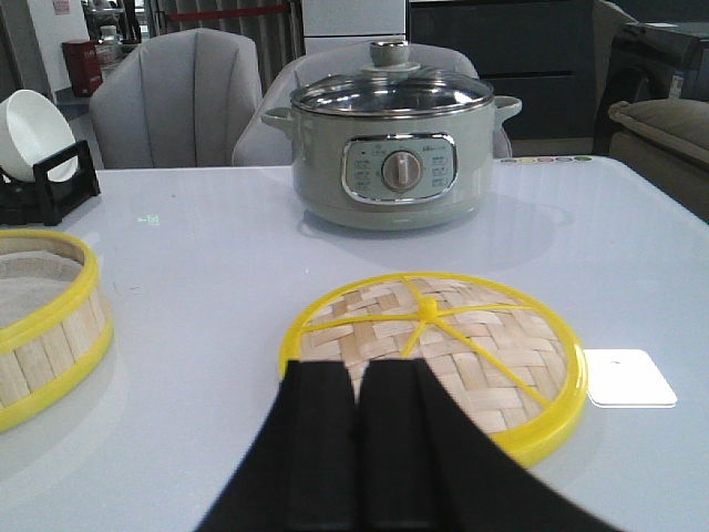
If something struck the woven bamboo lid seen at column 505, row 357 on its right as seen in the photo, would the woven bamboo lid move toward the middle or the edge of the frame? the middle
Suppose the woven bamboo lid gets nudged to the left in the picture; would it end up more centred? yes
